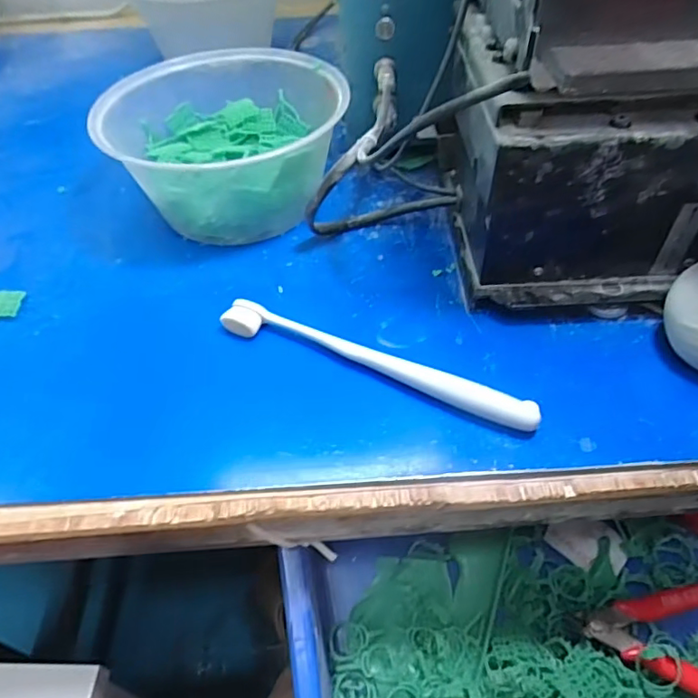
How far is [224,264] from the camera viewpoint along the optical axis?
0.378m

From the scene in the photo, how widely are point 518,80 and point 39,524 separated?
0.978ft

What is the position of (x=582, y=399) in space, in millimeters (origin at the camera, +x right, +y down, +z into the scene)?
(121, 26, 290)

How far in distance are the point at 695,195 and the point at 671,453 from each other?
12.9 cm

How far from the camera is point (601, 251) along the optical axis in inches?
12.29

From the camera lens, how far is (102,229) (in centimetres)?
40.9

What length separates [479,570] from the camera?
0.361 m

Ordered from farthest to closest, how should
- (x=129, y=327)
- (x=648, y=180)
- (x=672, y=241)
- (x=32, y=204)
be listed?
(x=32, y=204), (x=129, y=327), (x=672, y=241), (x=648, y=180)

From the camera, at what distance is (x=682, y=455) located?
0.265 metres

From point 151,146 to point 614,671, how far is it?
0.458 meters

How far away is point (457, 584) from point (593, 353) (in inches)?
6.73

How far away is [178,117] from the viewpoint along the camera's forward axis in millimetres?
429

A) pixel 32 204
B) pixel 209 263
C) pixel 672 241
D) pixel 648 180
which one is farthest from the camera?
pixel 32 204

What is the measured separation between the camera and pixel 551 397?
11.43 inches

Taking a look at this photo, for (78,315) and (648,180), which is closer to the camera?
(648,180)

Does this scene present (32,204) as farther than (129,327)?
Yes

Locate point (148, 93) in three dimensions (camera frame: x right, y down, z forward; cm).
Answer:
(-14.7, -18.7, 41.0)

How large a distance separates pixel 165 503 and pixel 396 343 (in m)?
0.149

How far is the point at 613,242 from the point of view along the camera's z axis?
307mm

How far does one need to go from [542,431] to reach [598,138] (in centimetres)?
14.0

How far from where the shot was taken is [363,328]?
33.0 cm

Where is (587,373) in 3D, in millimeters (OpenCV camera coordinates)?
(127, 13, 299)

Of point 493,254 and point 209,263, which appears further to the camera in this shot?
point 209,263
